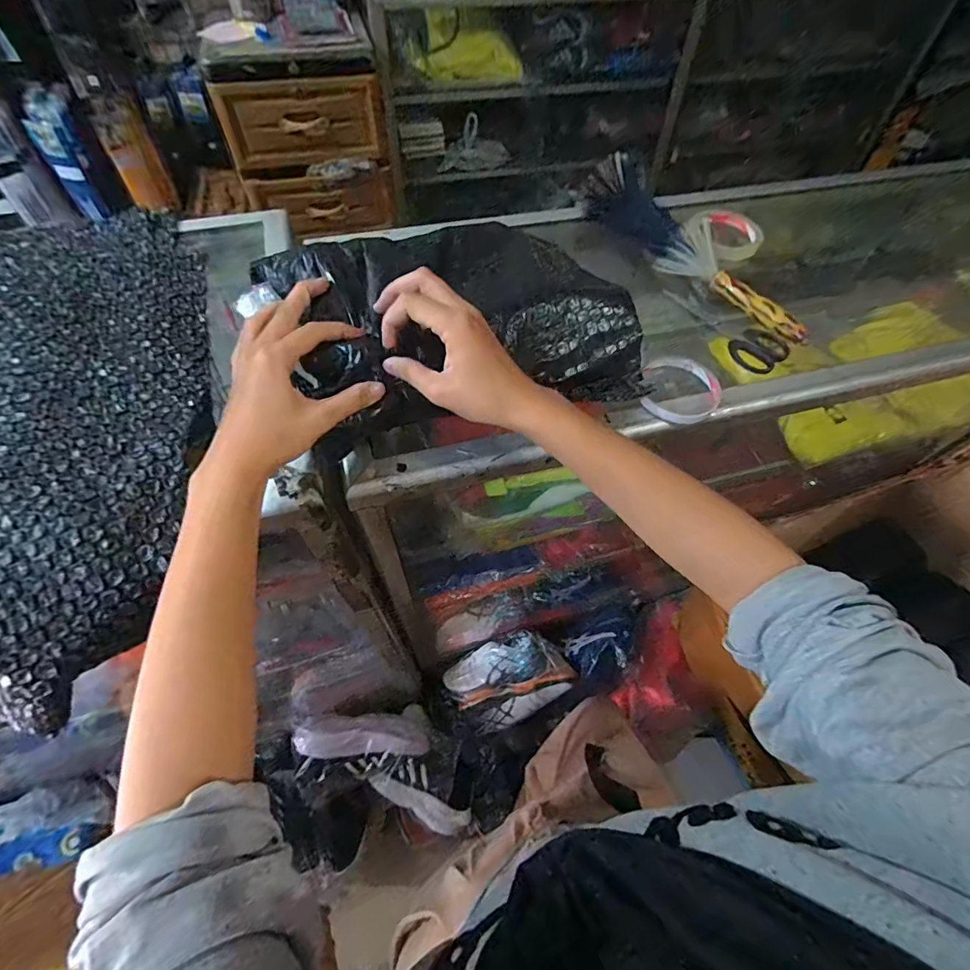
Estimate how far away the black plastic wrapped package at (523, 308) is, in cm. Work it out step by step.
Edge pixels: (294, 376), (636, 305)
Real size ≈ 30.8 cm
Apparent size = √((636 - 294)² + (376 - 305)²) = 349 px
Focal length ≈ 470 px
Depth = focal length · real size / apparent size = 470 · 30.8 / 349 = 41.5 cm
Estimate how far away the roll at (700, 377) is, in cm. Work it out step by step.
Edge pixels: (639, 399), (722, 399)
Real size ≈ 8.3 cm
Apparent size = 722 - 639 = 83 px
Depth = focal length · real size / apparent size = 470 · 8.3 / 83 = 47.0 cm
